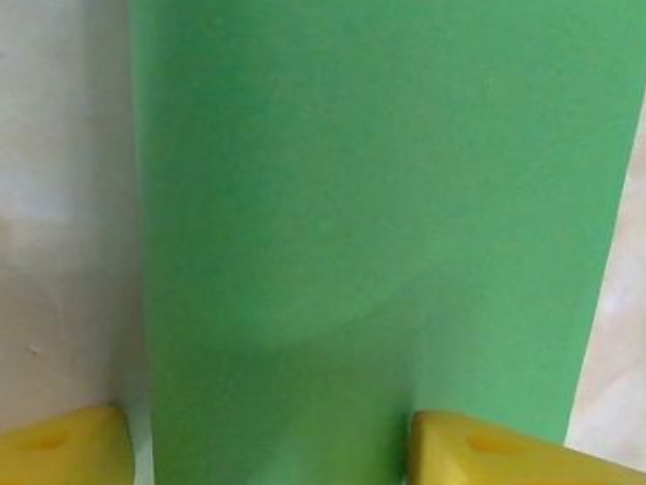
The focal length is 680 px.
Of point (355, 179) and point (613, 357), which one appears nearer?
point (355, 179)

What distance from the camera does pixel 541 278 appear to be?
4.58 inches

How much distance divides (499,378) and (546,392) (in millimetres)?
18

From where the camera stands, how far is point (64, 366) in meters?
0.09

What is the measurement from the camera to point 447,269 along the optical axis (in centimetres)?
10.0

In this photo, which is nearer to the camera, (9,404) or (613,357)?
(9,404)

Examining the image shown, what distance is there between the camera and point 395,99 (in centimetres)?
8.4

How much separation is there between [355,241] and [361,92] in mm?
19

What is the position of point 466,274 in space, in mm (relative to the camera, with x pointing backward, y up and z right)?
(-104, -5, 21)

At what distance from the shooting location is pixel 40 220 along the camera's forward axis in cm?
7.6

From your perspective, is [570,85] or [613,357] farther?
[613,357]

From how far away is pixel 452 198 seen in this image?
96 millimetres

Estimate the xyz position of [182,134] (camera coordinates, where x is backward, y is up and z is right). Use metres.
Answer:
(-0.073, 0.012, -0.015)

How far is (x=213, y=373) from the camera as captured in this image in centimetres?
8.5

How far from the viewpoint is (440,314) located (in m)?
0.10

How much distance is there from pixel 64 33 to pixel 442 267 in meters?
0.06

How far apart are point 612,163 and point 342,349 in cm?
6.0

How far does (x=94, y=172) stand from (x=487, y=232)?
0.189 feet

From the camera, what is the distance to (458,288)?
103mm

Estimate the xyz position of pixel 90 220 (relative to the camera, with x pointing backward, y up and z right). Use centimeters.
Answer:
(-7.9, 0.3, -2.8)

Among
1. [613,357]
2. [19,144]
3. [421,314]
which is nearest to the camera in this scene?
[19,144]

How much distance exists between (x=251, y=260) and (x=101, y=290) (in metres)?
0.02

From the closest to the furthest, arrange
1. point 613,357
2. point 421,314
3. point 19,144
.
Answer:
point 19,144, point 421,314, point 613,357
